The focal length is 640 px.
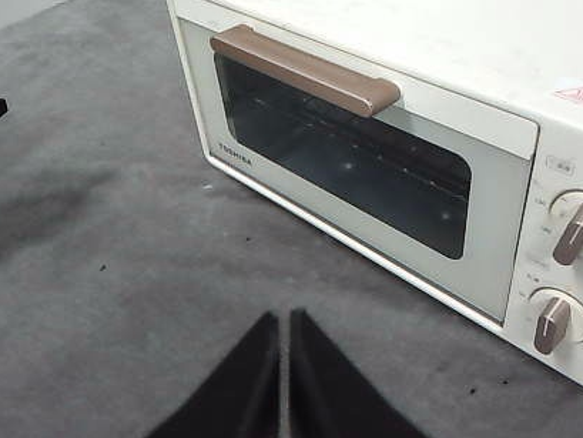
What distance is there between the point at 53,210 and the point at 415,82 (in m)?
0.384

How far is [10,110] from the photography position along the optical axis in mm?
722

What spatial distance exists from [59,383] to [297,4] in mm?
310

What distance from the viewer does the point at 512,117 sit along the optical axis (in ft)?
1.040

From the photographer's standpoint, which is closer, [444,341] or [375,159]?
[375,159]

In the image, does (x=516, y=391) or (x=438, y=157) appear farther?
(x=516, y=391)

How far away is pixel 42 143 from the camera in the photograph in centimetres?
67.0

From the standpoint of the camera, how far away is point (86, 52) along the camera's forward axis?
0.803 m

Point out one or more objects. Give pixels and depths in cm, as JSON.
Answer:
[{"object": "oven", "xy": [441, 110], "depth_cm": 34.8}]

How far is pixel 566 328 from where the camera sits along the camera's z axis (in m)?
0.370

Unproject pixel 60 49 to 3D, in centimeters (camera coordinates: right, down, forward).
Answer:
(-29.9, -22.0, 81.7)

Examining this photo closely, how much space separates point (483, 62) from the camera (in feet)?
1.118

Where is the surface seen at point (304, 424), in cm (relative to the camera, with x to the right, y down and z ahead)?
(0.2, 3.2, 10.4)

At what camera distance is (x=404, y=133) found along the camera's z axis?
0.385m

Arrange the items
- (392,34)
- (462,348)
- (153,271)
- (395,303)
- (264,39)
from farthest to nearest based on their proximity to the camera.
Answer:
(153,271) > (395,303) > (462,348) > (264,39) > (392,34)

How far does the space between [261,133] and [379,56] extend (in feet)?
0.574

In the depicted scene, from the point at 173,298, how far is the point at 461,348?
218 mm

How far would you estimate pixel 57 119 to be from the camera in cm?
70.1
